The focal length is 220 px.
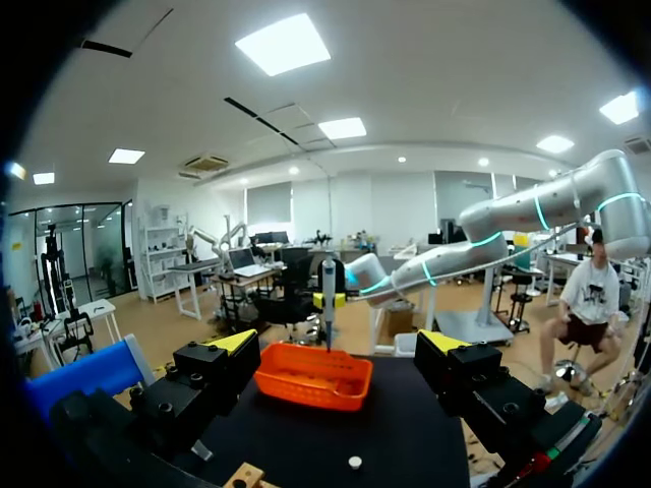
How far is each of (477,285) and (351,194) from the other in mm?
3515

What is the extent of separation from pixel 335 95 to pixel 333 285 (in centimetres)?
230.5

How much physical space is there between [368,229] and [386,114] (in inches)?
117.27

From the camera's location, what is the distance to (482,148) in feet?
9.285

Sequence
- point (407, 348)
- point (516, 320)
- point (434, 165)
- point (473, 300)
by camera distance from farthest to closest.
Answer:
point (434, 165), point (473, 300), point (516, 320), point (407, 348)

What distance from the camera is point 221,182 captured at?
14.944ft

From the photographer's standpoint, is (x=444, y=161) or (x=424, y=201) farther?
(x=424, y=201)

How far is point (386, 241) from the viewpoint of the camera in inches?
196.91

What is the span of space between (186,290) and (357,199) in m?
4.515

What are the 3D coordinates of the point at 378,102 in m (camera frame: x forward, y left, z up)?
(2.032, -0.499, 1.780)

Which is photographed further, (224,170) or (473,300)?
(224,170)

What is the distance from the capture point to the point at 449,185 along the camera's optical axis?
4.589 meters

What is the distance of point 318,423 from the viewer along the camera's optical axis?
0.366 metres

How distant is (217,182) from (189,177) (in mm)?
922

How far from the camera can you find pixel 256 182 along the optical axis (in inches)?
207.73

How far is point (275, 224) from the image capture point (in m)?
5.806

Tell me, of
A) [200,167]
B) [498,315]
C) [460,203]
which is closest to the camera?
[498,315]

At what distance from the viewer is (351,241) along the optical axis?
4252 mm

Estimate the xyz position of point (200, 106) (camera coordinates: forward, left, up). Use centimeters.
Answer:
(157.9, 146.7, 161.0)

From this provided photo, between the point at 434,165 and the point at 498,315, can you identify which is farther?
the point at 434,165

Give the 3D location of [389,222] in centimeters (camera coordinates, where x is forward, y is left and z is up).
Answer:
(495.9, -124.9, 75.9)

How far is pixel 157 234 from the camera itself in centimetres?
338.8

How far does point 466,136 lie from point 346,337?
137.21 inches
